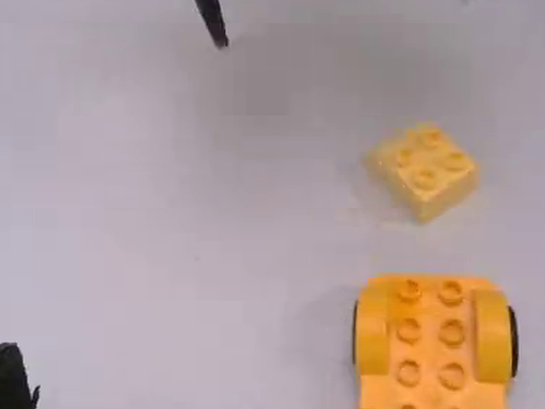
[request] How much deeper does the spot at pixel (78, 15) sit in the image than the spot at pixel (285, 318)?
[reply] about 16.4 centimetres
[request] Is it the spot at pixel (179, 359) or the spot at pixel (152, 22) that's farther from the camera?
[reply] the spot at pixel (152, 22)
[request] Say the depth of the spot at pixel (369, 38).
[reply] about 34.1 centimetres
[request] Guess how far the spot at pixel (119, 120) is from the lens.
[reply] about 34.7 centimetres
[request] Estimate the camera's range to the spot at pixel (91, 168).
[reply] about 32.9 centimetres
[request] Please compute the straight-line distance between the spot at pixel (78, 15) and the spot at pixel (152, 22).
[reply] about 6.6 centimetres
